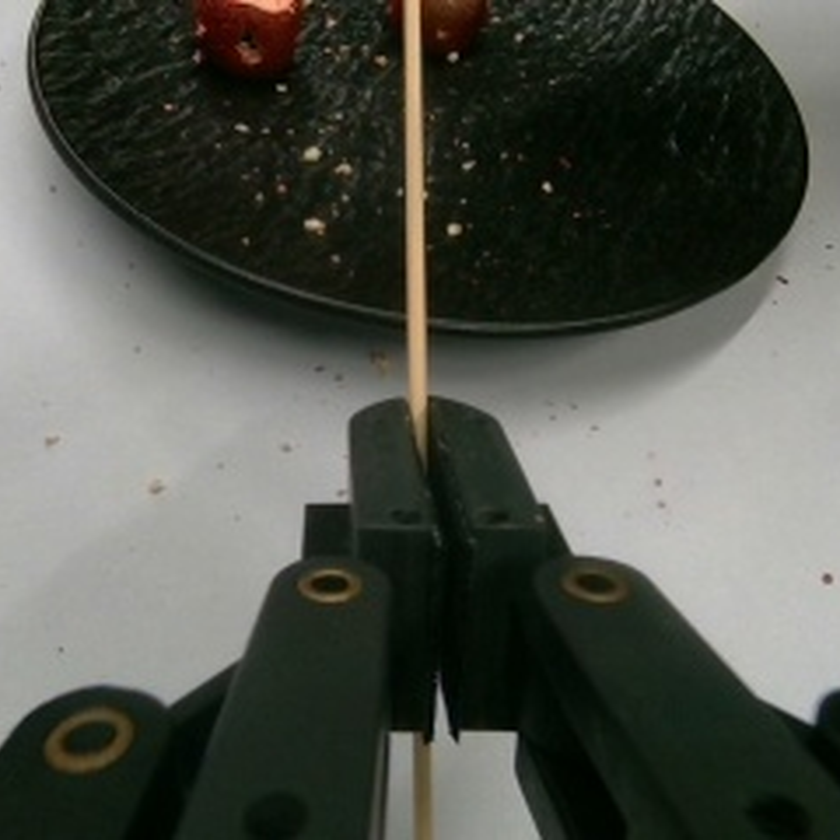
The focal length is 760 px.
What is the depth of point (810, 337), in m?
0.190
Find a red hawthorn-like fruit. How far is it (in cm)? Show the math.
Pixel: (229, 43)
Opposite edges: (197, 38), (299, 38)
Size in the image = 299 - 197 = 102 px
Real size ≈ 2.7 cm
Depth = focal length · real size / size in the image = 760 · 2.7 / 102 = 20.1 cm
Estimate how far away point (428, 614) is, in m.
0.079
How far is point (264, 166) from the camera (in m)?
0.188
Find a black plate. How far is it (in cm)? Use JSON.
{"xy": [621, 145], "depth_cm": 21.1}
